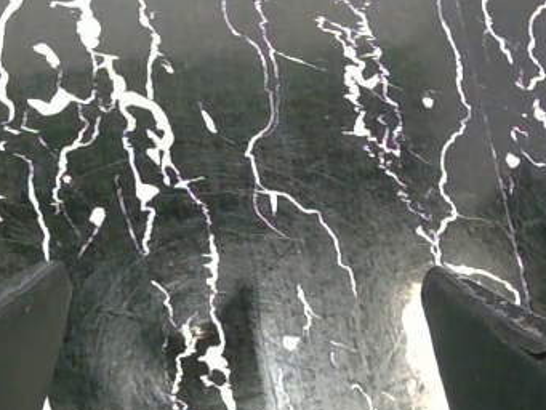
- closest between the spot at pixel (445, 130) and the spot at pixel (21, 258): The spot at pixel (21, 258)
- closest between the spot at pixel (474, 236) and the spot at pixel (44, 103): The spot at pixel (44, 103)
- camera range to the spot at pixel (293, 140): 26.6 cm
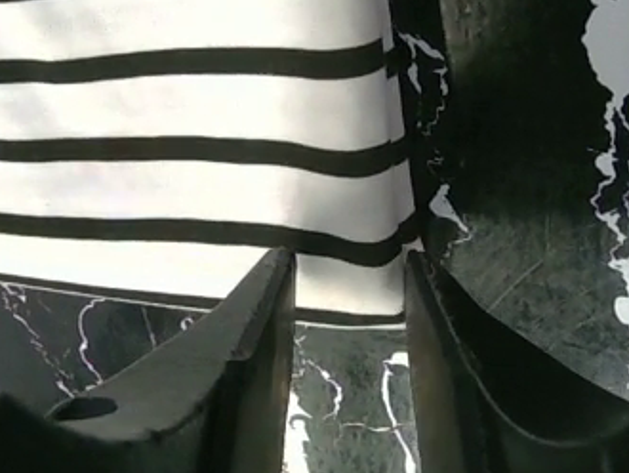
- closest between the spot at pixel (164, 174) and the spot at pixel (168, 411): The spot at pixel (168, 411)
- closest between the spot at pixel (132, 256) and the spot at pixel (408, 315): The spot at pixel (408, 315)
- camera range to the spot at pixel (467, 138): 14.8 cm
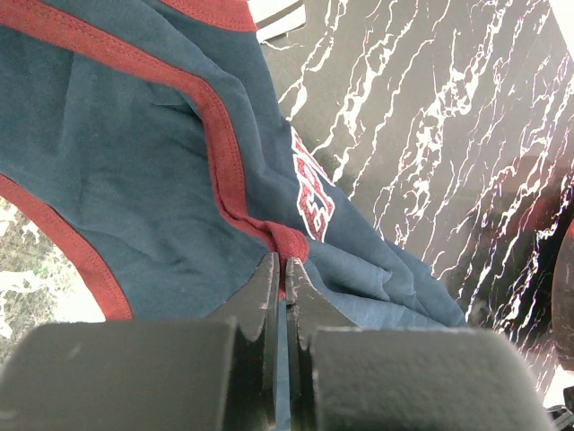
- closest between the spot at pixel (223, 276) and the spot at pixel (104, 113): The spot at pixel (104, 113)
- closest between the spot at pixel (188, 310) and the spot at pixel (27, 187): The spot at pixel (27, 187)
- camera range to the spot at pixel (263, 347): 7.1 cm
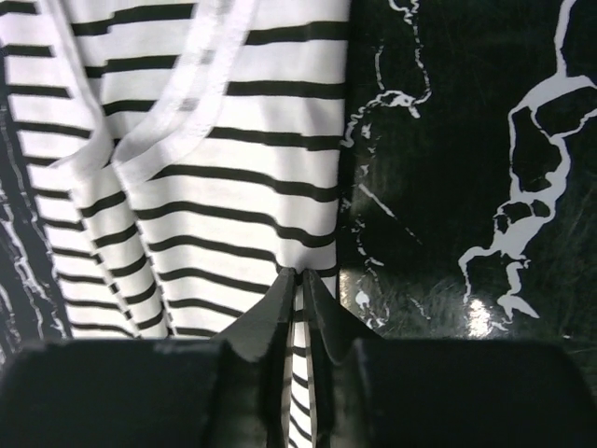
- closest between the spot at pixel (12, 122) and the spot at pixel (66, 328): The spot at pixel (12, 122)
- closest between the spot at pixel (226, 124) and the spot at pixel (84, 117): The spot at pixel (226, 124)
- camera range to the spot at pixel (280, 110): 13.4 cm
